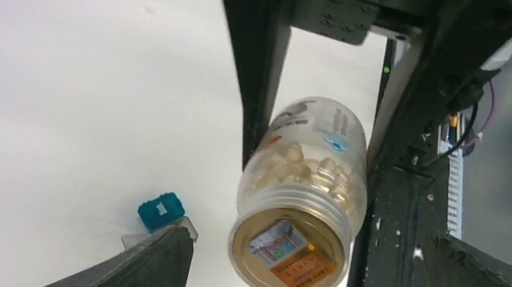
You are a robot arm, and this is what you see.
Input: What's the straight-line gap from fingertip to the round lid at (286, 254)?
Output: About 23 mm.
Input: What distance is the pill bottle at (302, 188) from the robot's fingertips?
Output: About 29 mm.
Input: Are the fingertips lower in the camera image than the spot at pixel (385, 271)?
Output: No.
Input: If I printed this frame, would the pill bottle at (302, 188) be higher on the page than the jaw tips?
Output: Yes.
